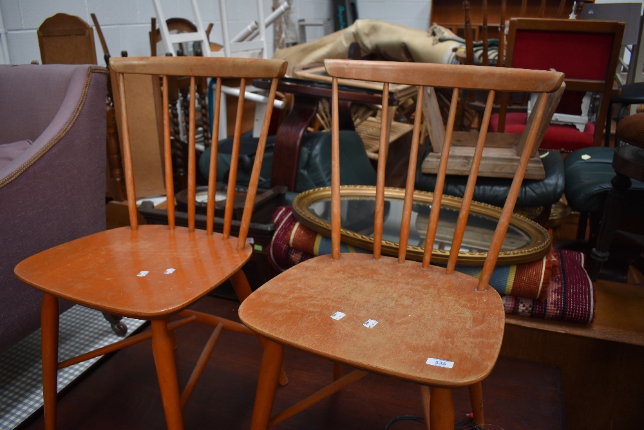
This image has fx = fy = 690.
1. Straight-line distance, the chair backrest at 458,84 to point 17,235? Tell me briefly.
roughly 0.83 m
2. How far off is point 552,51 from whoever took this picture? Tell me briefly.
It's roughly 1.99 m from the lens.
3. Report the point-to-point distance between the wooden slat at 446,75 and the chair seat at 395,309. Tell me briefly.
It's about 0.40 m.
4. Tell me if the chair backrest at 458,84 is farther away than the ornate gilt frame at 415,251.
No
